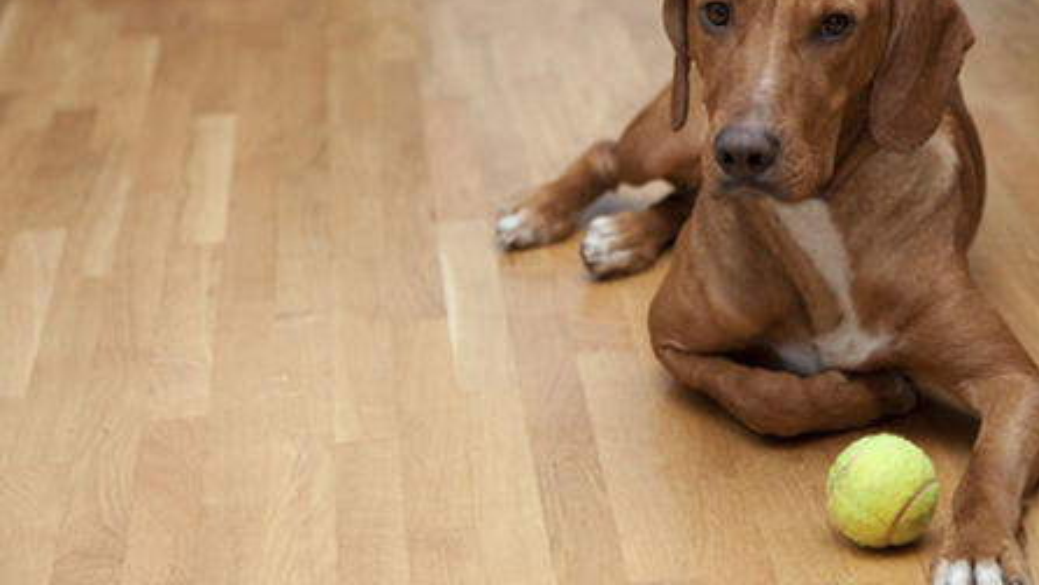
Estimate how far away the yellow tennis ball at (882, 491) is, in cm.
249.0
